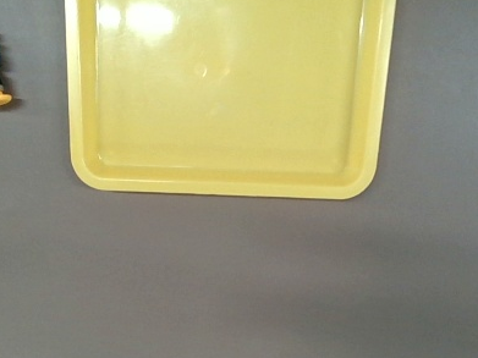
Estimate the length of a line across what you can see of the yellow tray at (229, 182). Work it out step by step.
Actual size ≈ 33.6 cm
Edges: (67, 66), (388, 66)
Size in the image = 388 - 67 = 321 px
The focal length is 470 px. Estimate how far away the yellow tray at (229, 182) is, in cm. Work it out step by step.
Distance from the camera = focal length × actual size / size in the image = 470 × 33.6 / 321 = 49.2 cm
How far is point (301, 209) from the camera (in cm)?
55.4
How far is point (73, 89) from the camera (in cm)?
50.3
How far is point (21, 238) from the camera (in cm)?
57.5
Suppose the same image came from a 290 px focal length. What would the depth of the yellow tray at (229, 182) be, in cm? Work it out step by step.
Distance from the camera = focal length × actual size / size in the image = 290 × 33.6 / 321 = 30.4 cm
